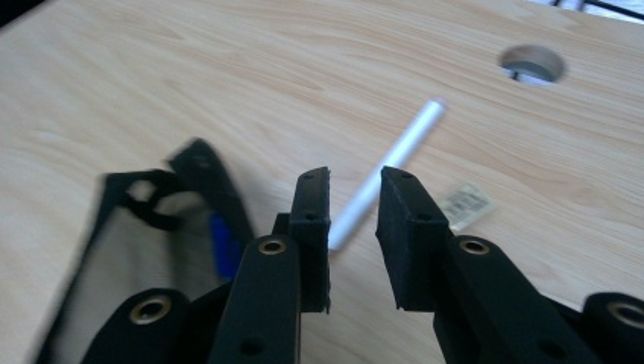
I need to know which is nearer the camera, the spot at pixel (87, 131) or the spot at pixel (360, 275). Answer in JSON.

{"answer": "spot at pixel (360, 275)"}

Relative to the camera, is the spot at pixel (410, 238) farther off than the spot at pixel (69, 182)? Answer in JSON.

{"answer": false}

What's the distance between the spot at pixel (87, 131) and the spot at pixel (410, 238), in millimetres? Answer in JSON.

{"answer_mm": 321}

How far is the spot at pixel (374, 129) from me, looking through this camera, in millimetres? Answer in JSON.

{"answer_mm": 253}

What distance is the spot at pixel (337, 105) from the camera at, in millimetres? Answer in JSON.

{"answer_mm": 271}

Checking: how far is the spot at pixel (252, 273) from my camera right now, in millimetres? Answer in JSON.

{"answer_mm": 63}

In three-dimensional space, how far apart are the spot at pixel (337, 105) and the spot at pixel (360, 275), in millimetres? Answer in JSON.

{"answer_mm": 140}

